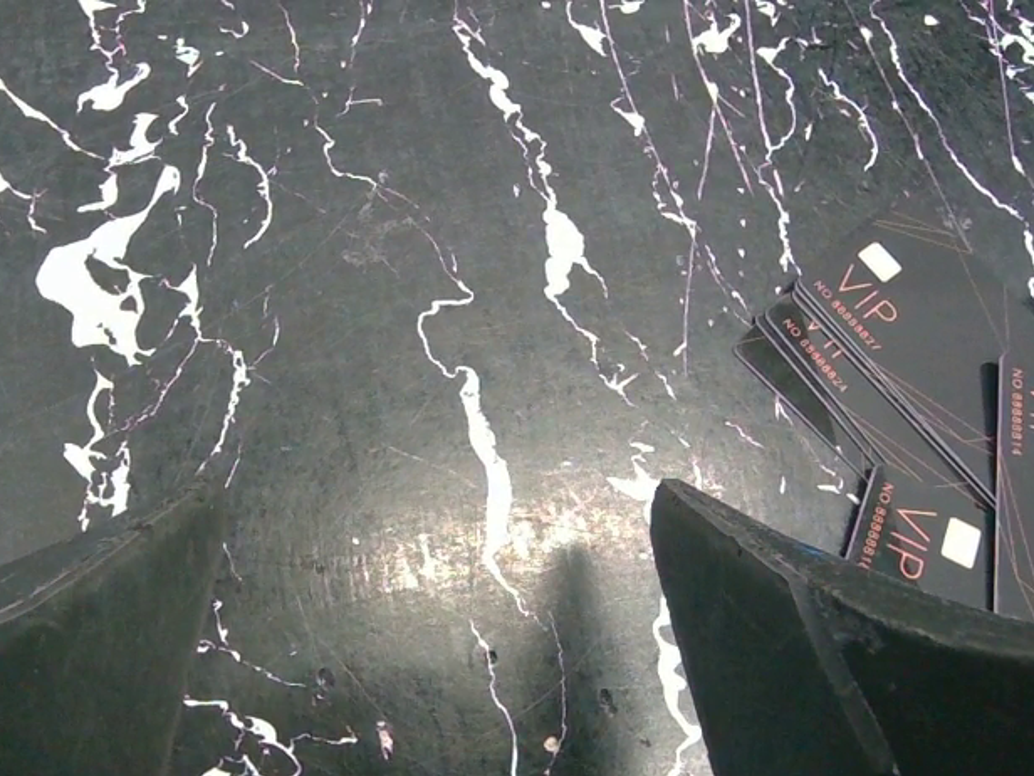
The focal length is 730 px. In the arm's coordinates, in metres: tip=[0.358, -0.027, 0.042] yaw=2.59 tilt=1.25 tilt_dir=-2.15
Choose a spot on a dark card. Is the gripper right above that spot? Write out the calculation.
Dark card: at (922, 529)
Where the gripper would land: (424, 526)
Offset right in the image ≈ 0.128 m
Offset up in the image ≈ 0.001 m
Image right, in the arm's axes = (cos(yaw), sin(yaw)) = (cos(2.59), sin(2.59)) = (-0.852, 0.524)
Image up, in the arm's axes = (-sin(yaw), cos(yaw)) = (-0.524, -0.852)
Move = offset right × image right + offset up × image up = 0.128 × (-0.852, 0.524) + 0.001 × (-0.524, -0.852) = (-0.110, 0.066) m
Target = tip + move = (0.358, -0.027) + (-0.110, 0.066) = (0.248, 0.039) m
Distance to move = √((-0.110)² + 0.066²) = 0.128 m
Lined up (within 0.02 m)? 0.128 ≥ 0.02, so no
